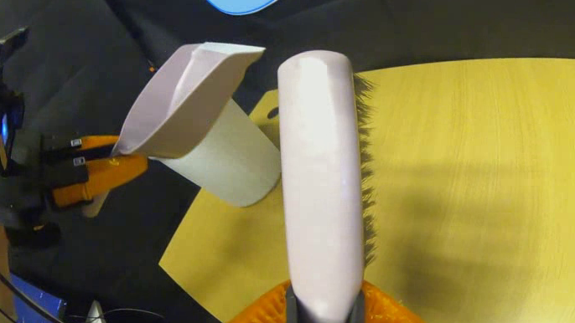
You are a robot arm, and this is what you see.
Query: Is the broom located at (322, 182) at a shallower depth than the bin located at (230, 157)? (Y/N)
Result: Y
